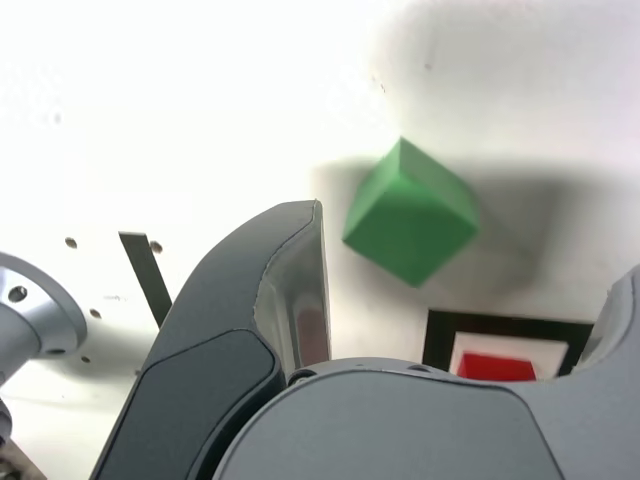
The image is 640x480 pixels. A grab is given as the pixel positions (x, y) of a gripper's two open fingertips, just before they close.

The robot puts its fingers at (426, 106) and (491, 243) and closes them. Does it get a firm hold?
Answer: No

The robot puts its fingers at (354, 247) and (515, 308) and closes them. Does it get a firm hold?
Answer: No

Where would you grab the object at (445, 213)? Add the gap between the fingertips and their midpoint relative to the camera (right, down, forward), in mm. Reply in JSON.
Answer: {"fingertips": [[369, 263], [459, 118]], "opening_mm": 83, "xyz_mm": [42, -19, 180]}

